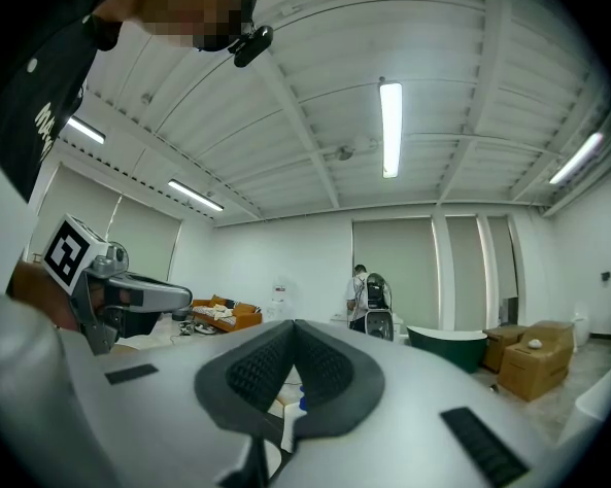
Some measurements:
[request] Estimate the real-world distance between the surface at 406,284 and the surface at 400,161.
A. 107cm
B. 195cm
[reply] B
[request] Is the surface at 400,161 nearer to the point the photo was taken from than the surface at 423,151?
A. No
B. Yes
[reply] A
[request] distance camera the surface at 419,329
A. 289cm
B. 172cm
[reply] B
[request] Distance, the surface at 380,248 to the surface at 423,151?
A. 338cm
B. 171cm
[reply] B
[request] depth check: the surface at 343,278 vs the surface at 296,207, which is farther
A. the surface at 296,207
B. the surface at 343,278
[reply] A
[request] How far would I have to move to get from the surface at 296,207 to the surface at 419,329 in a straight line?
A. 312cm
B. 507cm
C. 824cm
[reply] A
